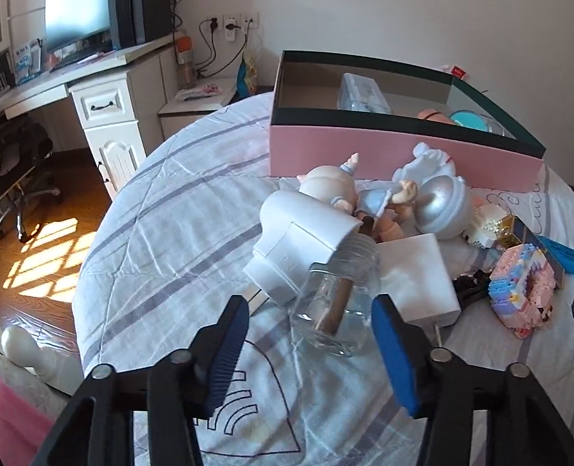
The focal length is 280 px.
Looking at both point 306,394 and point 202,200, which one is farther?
point 202,200

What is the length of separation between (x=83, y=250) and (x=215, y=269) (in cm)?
128.6

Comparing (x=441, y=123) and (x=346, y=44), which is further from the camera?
(x=346, y=44)

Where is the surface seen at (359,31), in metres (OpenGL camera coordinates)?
(0.323, 0.946, -1.044)

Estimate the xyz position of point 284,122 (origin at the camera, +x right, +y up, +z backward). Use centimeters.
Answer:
(-0.3, 8.0, -19.5)

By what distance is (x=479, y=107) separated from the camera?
0.297 m

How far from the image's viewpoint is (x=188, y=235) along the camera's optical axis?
0.581 feet

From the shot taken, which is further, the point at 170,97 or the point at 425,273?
the point at 170,97

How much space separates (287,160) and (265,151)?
4.2 centimetres

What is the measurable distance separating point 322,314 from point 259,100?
1.002 ft

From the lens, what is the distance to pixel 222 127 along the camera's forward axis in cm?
28.1

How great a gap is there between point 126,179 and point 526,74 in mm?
2200

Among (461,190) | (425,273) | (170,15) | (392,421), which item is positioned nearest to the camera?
(392,421)

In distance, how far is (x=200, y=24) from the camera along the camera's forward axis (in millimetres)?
1031

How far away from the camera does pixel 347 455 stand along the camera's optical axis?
0.299 ft

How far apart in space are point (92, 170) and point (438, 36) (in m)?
2.119

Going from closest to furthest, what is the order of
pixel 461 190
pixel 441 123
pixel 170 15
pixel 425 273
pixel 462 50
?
pixel 425 273, pixel 461 190, pixel 441 123, pixel 170 15, pixel 462 50

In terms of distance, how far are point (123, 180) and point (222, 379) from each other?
4.119ft

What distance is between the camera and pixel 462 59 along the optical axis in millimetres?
1051

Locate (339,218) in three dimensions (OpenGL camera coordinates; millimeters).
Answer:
(23, 6, -121)

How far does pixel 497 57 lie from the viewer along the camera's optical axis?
0.980m

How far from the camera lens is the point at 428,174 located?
0.585 feet

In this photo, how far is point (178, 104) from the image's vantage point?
3.415ft
